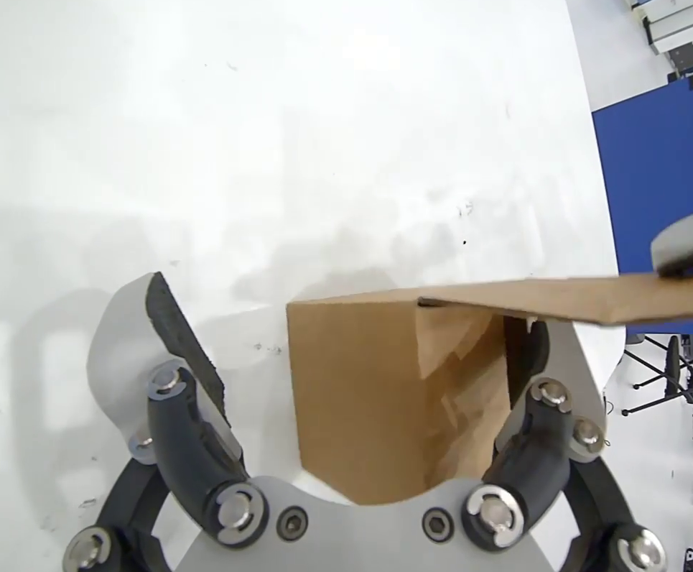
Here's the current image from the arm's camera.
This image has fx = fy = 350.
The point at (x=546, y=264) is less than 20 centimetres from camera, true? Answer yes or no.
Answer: No
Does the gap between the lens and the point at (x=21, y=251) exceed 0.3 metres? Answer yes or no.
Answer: No
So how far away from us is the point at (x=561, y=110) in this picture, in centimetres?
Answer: ~41.8 centimetres
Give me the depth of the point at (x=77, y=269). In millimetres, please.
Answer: ~117 millimetres
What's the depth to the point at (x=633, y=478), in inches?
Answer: ~108.0 inches
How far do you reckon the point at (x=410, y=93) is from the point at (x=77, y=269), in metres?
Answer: ~0.219 metres
